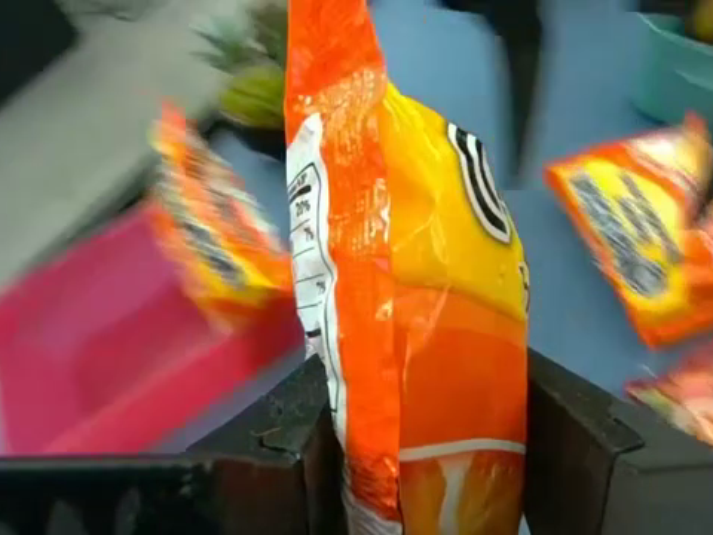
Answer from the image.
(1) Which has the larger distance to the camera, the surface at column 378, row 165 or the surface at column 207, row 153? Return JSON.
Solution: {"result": "surface at column 207, row 153"}
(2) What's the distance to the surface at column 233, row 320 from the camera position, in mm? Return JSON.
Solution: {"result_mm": 274}
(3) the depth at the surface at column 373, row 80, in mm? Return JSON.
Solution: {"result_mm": 72}
